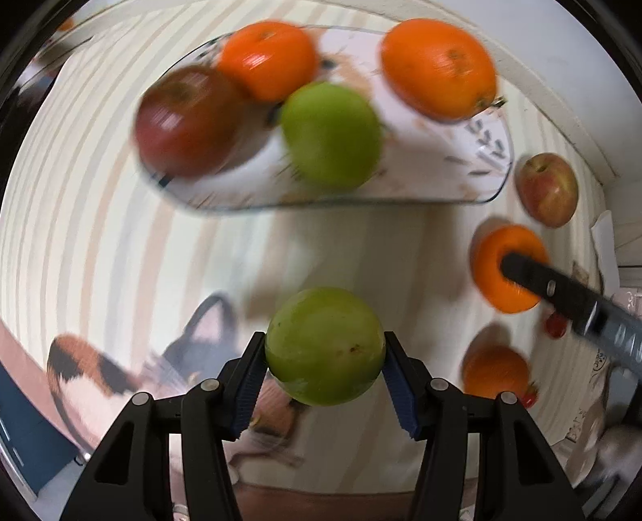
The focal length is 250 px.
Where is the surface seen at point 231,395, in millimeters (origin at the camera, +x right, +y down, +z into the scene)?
(-29, 43, 68)

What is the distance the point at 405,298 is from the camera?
153 mm

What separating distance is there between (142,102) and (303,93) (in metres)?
0.080

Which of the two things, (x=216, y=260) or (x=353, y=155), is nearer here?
(x=353, y=155)

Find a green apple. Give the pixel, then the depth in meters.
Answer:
[325, 345], 0.081 meters

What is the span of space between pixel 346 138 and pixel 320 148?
0.041 ft

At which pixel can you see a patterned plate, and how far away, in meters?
[495,191], 0.137 meters

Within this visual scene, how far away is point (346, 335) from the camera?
8.3 cm

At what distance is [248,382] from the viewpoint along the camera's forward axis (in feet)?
0.262

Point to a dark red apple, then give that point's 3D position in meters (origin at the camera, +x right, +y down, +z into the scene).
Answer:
[187,123], at (-0.057, -0.060, 0.084)

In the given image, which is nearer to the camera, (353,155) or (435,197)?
(353,155)

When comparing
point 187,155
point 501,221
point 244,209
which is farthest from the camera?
point 501,221

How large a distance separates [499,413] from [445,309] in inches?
4.42

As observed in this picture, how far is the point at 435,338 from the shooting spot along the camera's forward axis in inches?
6.08

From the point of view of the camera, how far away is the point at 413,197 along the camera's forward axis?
129 millimetres

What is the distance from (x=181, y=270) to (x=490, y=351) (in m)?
0.213

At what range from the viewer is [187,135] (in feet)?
0.285

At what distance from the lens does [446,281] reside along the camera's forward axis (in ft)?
0.517

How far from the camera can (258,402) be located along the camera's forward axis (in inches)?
5.46

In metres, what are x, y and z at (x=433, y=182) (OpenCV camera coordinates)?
(0.073, -0.052, 0.145)
